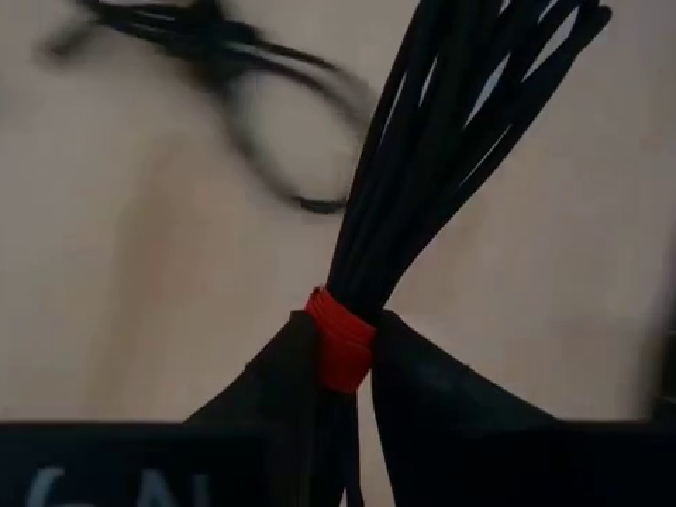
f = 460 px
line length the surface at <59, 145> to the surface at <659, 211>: 0.360 m.
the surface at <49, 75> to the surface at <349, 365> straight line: 0.215 m.
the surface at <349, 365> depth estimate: 0.095 m.
